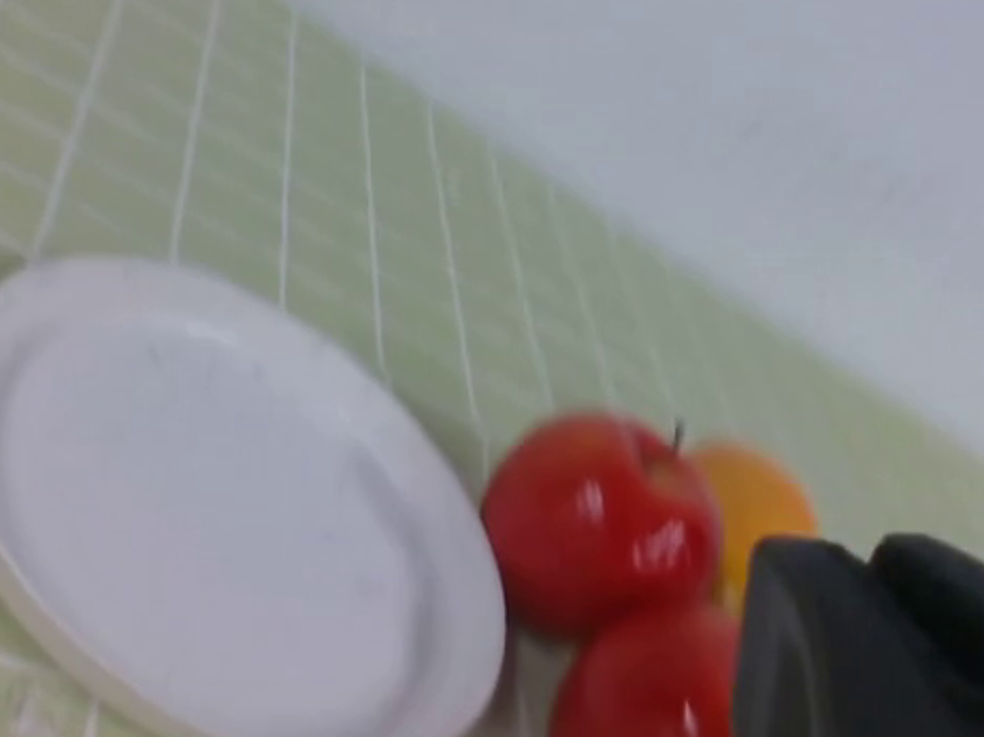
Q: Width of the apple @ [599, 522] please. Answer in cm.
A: I'd estimate 7.2 centimeters.
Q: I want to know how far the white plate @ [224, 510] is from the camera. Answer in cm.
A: Estimated at 38.2 centimeters.
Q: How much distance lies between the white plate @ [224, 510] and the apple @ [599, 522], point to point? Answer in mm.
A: Looks like 116 millimeters.
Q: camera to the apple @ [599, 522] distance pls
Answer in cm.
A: 40.0 centimeters from the camera.
